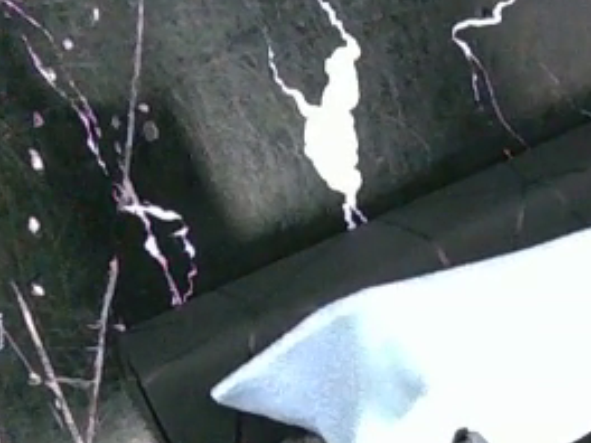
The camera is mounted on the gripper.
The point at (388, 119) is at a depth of 17.3cm.
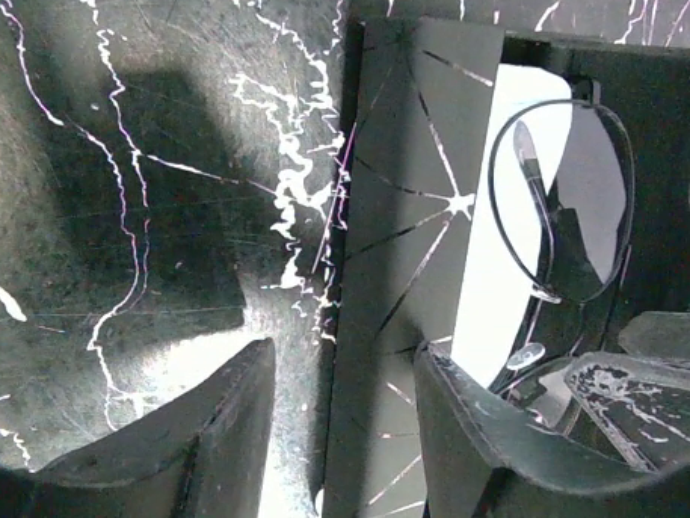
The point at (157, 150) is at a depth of 13.4cm.
